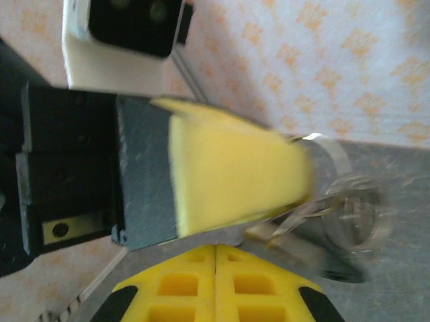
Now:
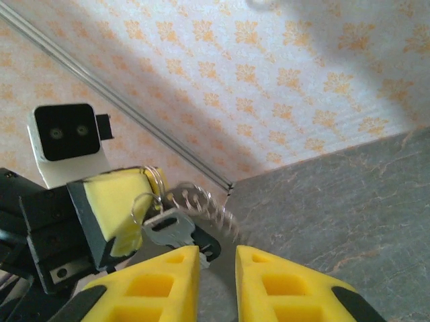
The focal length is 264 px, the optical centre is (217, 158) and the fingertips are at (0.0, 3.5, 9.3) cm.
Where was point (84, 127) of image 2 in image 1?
[163, 8]
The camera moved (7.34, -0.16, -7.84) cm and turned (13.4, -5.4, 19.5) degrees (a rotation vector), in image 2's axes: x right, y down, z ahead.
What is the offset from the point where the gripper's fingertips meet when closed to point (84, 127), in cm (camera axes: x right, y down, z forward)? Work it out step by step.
In image 1: (163, 8)
Lens distortion: small
Without the rotation = (163, 8) rotated by (-13.4, 5.4, -19.5) degrees = (160, 101)
Parallax in x = 160 - 84 = 76 px
Pixels from centre = 160 - 217 = -57 px
Depth = (focal length * move right - pixels from centre * move ahead) / parallax = (264 * 7.34 - (-57) * (-7.84)) / 76 = (1937.76 - 446.88) / 76 = 1490.88 / 76 = 19.6 cm
Right of the camera ~ -10.0 cm
Down from the camera ~ -2.4 cm
From the fingertips = (right, down, depth) - fingertips = (-10.0, -2.4, 19.6) - (0.0, 3.5, 9.3) = (-10.0, -5.9, 10.3) cm
Would closing now pinch that exact spot? no
